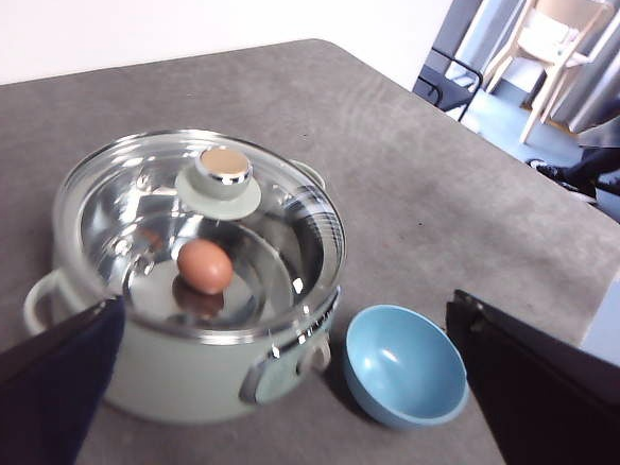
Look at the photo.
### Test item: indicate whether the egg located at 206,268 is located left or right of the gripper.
Left.

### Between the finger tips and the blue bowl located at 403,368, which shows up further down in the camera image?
The blue bowl located at 403,368.

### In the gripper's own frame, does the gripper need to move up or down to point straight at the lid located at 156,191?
Down.

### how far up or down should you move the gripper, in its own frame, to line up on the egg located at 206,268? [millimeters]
Down: 145 millimeters.

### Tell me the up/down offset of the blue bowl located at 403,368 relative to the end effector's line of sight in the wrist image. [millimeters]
Down: 246 millimeters.

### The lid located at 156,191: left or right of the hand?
Left.

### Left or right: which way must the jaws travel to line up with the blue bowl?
Right.

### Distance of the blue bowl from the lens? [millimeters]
Approx. 483 millimeters.

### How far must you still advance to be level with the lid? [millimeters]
Approx. 309 millimeters.

